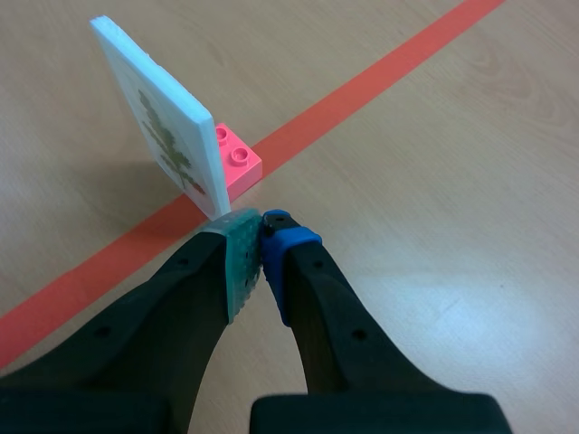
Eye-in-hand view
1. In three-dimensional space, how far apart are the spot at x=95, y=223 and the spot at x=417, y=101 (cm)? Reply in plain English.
The spot at x=417, y=101 lies at a distance from the spot at x=95, y=223 of about 21.0 cm.
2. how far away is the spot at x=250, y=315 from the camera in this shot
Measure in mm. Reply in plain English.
Measured from the camera, the spot at x=250, y=315 is 175 mm away.
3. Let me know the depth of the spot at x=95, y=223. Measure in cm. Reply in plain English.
From the viewpoint of this photo, the spot at x=95, y=223 is 18.6 cm away.
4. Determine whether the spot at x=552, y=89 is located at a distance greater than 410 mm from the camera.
no
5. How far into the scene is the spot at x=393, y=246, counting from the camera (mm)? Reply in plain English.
The spot at x=393, y=246 sits 196 mm from the camera.
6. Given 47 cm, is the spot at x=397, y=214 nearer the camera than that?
yes
